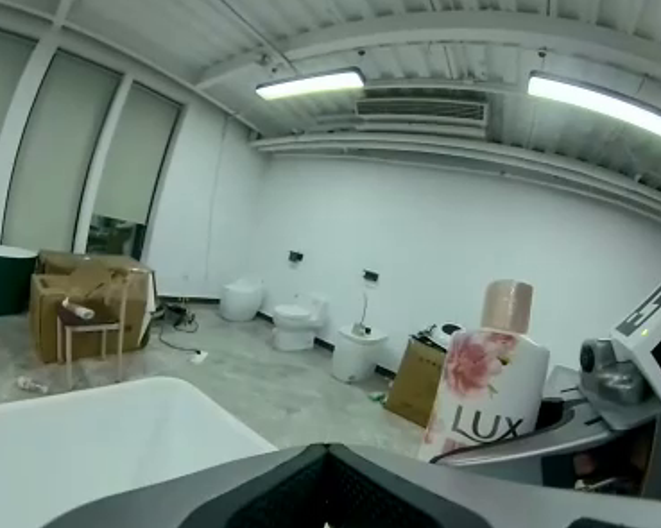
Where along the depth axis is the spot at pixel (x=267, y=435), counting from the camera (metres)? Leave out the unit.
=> 1.36
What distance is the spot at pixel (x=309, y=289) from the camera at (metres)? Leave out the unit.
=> 3.63
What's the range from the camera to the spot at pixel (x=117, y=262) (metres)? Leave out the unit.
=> 1.84
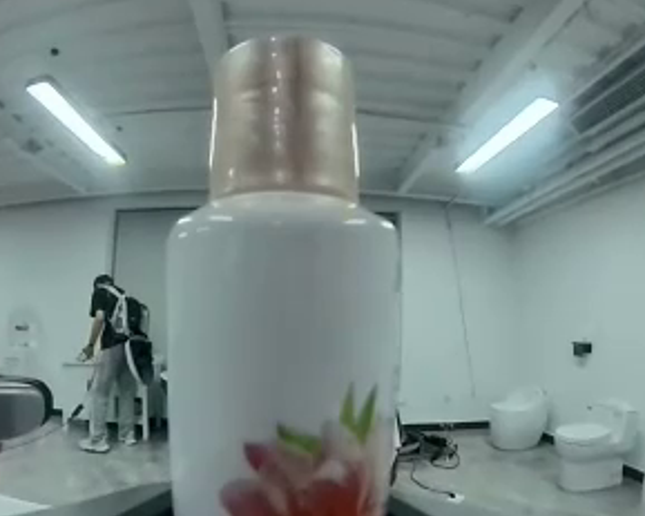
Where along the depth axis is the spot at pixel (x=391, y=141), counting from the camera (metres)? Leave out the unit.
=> 3.27
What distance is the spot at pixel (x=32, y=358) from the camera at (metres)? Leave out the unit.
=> 3.11
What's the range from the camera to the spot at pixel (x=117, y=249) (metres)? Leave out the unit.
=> 3.69
